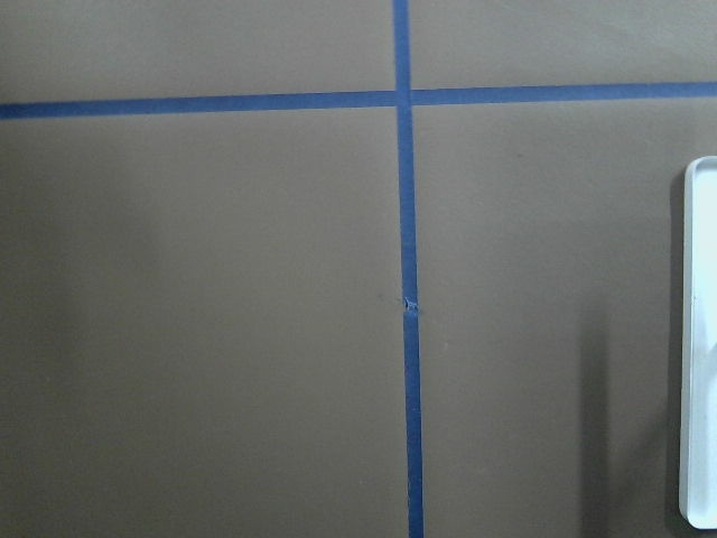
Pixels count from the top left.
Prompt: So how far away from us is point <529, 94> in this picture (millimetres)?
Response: 333 millimetres

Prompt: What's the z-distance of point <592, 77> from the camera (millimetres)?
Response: 333 millimetres

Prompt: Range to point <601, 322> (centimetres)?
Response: 34.1 centimetres

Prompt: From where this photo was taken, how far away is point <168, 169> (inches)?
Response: 13.1 inches

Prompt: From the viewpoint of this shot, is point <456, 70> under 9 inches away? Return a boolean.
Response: false

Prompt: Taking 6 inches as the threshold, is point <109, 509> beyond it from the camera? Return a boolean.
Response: true

